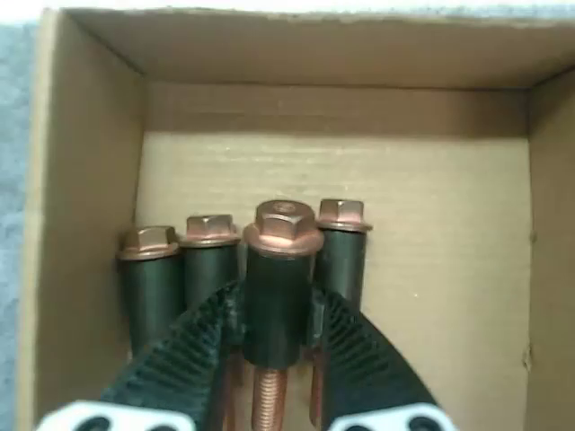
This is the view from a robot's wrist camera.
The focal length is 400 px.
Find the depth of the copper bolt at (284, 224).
0.105 m
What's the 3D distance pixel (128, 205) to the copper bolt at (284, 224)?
0.059 m
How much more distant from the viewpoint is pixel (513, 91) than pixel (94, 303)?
0.032 m
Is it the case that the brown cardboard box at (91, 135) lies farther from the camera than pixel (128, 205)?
No
